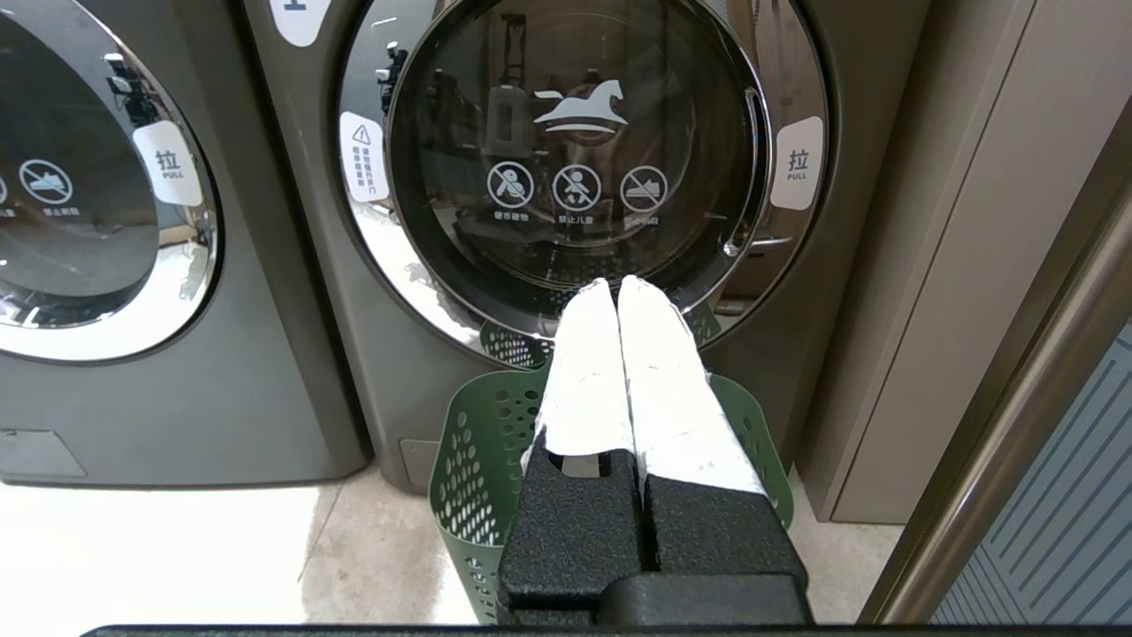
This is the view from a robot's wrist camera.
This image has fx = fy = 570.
Operator: I need the width of the white pull label at pixel (799, 142). Give it in cm. Reply in plain English.
Robot: Roughly 5 cm.
Operator: Give an estimate of the overall length of the white pull label at pixel (799, 142). Give it in cm. Reply in plain English.
Robot: It measures roughly 9 cm.
Operator: Which sits closer to the camera, the green laundry basket at pixel (493, 408) or the white pull label at pixel (799, 142), in this frame? Reply in plain English.
Robot: The white pull label sits closer.
